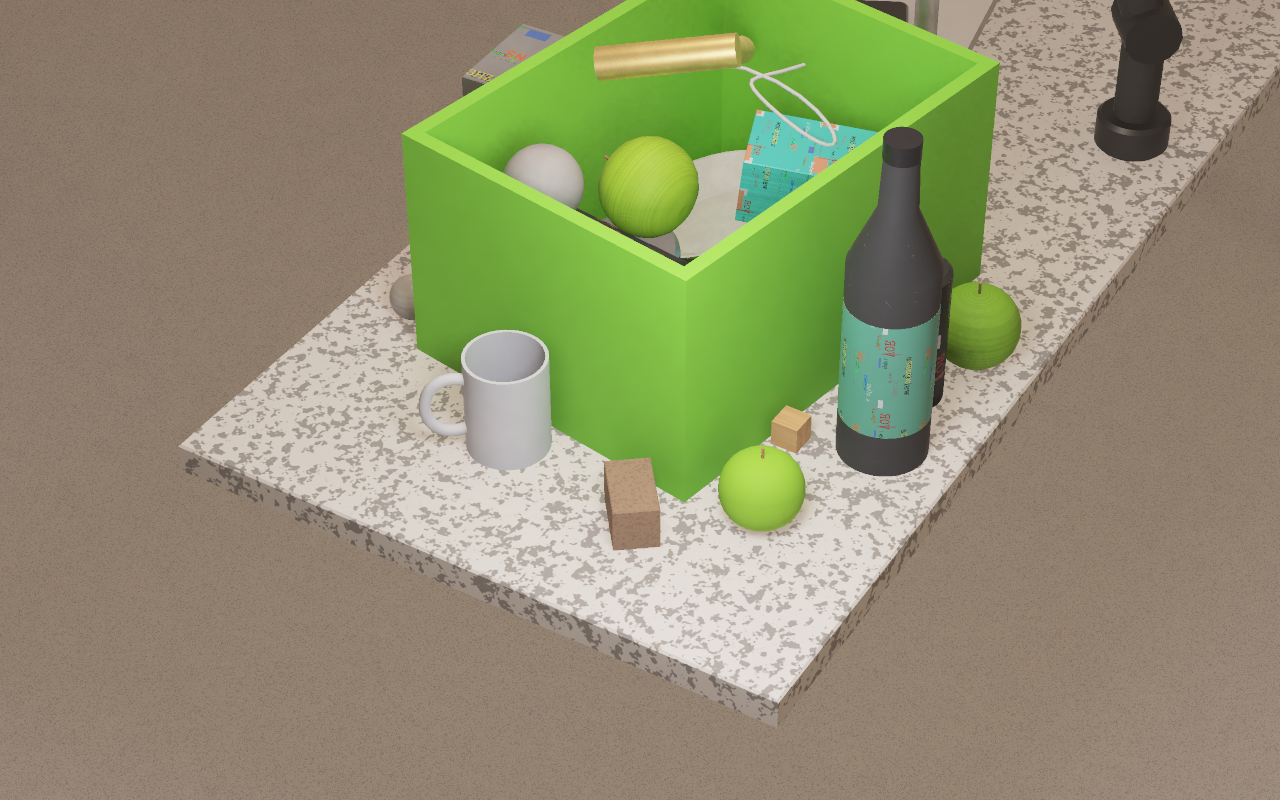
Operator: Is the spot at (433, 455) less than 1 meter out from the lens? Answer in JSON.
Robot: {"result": false}
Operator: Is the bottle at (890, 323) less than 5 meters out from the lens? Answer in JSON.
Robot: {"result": true}
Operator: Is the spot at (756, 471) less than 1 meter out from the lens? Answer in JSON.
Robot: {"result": false}
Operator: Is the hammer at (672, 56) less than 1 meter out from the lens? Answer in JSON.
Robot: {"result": false}
